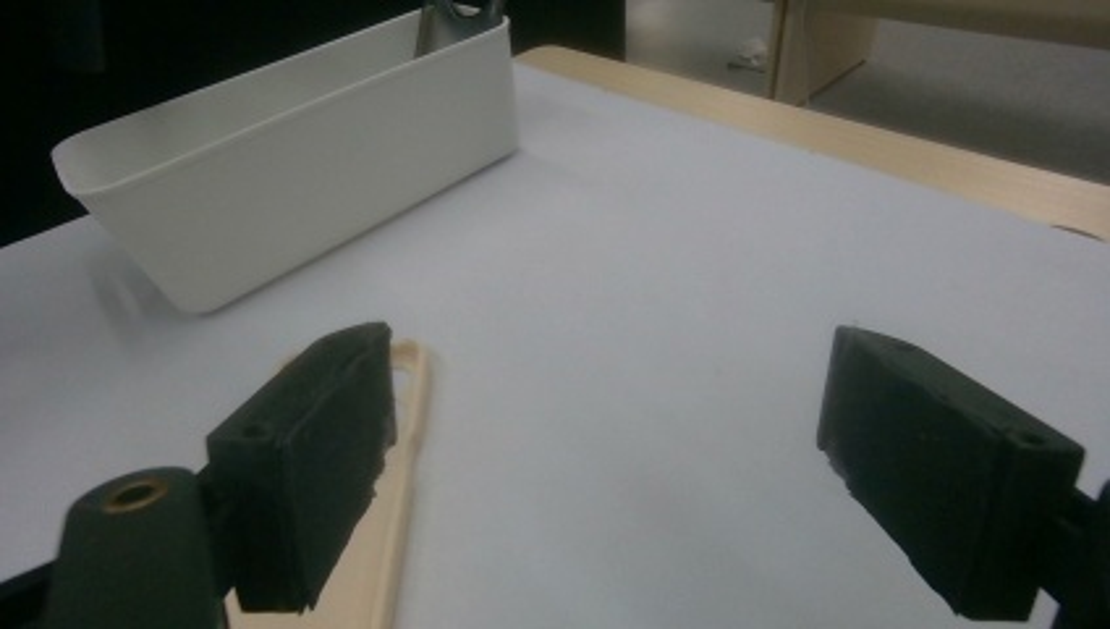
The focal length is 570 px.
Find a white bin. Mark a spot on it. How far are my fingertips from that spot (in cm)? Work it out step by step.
Where the fingertips would meet: pixel (598, 348), depth ≈ 11.2 cm
White bin: pixel (247, 174), depth ≈ 31.4 cm
Ahead = object depth - fingertip depth = 31.4 - 11.2 = 20.2 cm
Right of the fingertips ≈ -17.9 cm
Down from the fingertips ≈ -8.4 cm
Straight-line distance = √(ahead² + right² + down²) = √(20.2² + (-17.9)² + (-8.4)²) = 28.3 cm
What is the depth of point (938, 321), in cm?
27.3
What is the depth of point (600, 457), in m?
0.244
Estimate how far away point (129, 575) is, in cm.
4.8
